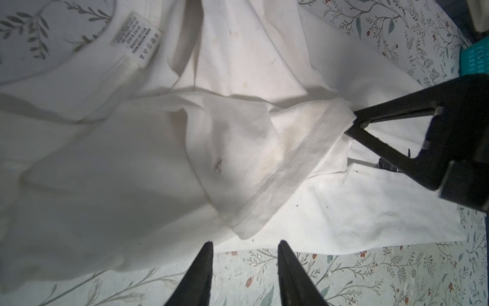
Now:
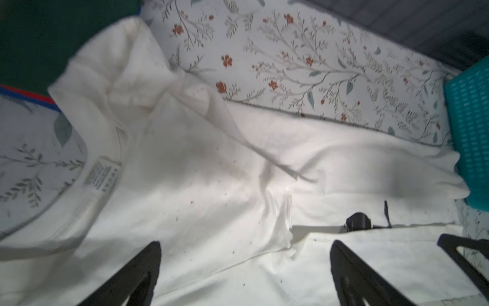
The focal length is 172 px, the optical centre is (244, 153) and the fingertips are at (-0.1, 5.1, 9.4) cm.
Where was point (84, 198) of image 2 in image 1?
[116, 60]
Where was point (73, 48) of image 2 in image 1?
out of view
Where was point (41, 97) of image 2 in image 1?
out of view
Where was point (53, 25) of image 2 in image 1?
out of view
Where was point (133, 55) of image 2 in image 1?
out of view
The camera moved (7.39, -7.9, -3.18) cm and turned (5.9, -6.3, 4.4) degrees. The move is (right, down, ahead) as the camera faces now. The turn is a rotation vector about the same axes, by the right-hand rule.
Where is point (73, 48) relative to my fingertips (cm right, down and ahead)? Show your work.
Match in image 1: out of view, so can't triangulate
Estimated depth ≈ 14.0 cm
Right of the camera ≈ -14.0 cm
Down from the camera ≈ -8.0 cm
From the fingertips = (right, down, depth) − fingertips = (-14.0, -8.0, 14.0) − (-0.1, 5.1, 9.4) = (-13.9, -13.1, 4.6) cm
If I closed now, would that point be between the fingertips? no
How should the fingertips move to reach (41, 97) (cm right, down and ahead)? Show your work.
Match in image 1: out of view, so can't triangulate
Estimated depth ≈ 14.3 cm
Right of the camera ≈ -16.9 cm
Down from the camera ≈ -4.4 cm
From the fingertips = (right, down, depth) − fingertips = (-16.9, -4.4, 14.3) − (-0.1, 5.1, 9.4) = (-16.8, -9.5, 4.9) cm
If I closed now, would that point be between the fingertips? no
